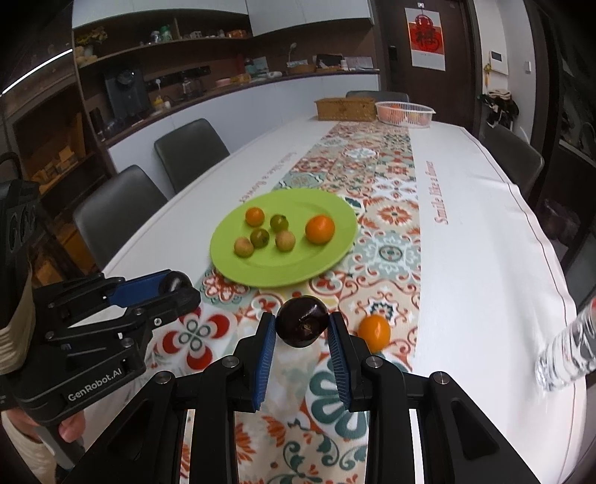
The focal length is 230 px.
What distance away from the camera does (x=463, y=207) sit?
13.35 inches

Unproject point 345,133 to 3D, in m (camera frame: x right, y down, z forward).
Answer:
(0.152, -0.425, 0.706)

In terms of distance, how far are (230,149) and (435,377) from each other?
4.999 ft

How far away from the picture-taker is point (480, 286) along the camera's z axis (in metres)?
0.226

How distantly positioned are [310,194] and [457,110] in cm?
226.3

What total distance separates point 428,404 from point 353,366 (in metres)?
0.032

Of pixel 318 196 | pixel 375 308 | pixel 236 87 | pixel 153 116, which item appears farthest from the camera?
pixel 236 87

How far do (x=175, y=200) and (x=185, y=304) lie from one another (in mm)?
504

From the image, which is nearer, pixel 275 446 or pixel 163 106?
pixel 275 446

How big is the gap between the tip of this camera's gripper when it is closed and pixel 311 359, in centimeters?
10.2

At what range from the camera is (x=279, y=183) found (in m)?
0.482

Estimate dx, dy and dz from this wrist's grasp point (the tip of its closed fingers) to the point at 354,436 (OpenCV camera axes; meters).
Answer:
(0.044, 0.117, 0.019)

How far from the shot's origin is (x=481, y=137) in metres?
1.381

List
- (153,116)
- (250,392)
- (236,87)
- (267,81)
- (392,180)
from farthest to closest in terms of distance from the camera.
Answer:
(267,81), (236,87), (153,116), (392,180), (250,392)

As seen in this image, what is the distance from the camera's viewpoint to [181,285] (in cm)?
14.0

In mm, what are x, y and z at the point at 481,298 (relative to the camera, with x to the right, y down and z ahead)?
(220, 52, 214)

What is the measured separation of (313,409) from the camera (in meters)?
0.172

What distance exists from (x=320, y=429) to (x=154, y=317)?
0.526 ft

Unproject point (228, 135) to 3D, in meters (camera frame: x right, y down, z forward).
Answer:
(-0.465, -0.770, 1.269)

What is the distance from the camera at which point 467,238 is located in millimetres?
285

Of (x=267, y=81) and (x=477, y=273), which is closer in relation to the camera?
(x=477, y=273)

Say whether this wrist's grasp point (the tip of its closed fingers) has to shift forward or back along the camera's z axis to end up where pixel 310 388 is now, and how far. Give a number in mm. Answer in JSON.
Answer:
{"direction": "forward", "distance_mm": 58}

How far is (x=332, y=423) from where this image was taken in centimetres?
16.0

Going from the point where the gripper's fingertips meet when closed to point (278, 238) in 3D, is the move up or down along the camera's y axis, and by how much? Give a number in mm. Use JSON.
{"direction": "up", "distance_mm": 61}

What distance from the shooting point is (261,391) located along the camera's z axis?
0.074m

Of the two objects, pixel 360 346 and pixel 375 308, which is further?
pixel 375 308

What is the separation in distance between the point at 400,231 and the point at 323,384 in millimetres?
238
